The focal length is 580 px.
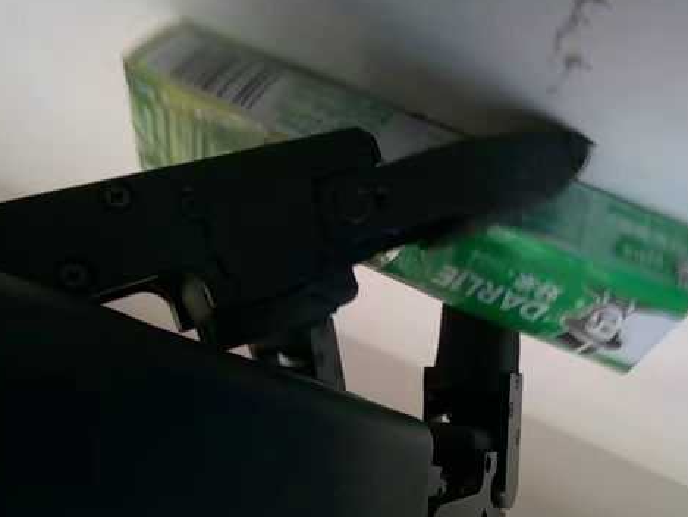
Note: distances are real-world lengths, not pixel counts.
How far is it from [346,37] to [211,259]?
0.075 m

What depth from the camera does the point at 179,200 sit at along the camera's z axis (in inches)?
3.08

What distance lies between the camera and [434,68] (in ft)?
0.415

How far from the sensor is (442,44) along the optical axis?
12.0cm

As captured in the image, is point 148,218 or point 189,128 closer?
point 148,218

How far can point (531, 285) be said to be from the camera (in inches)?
4.87

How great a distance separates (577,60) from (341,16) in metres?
0.051

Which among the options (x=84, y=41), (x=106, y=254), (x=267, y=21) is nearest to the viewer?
(x=106, y=254)

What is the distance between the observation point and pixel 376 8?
4.71 inches

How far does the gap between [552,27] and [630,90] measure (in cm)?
1.9

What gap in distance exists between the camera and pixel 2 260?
70 mm

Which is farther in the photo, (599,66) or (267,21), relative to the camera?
(267,21)

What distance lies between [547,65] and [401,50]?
33mm

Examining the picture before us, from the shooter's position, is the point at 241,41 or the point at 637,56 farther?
the point at 241,41

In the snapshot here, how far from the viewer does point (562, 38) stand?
0.103 m

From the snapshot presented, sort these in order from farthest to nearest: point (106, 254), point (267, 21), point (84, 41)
point (84, 41), point (267, 21), point (106, 254)

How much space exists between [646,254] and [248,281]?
90mm

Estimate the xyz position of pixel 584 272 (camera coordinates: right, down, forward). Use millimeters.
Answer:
(51, 3, 118)

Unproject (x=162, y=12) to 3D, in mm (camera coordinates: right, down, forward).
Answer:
(-47, -63, 155)

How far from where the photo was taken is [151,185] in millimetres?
78

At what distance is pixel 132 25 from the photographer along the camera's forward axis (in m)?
0.167

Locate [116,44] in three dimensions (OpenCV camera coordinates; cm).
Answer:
(-6.8, -6.4, 17.9)
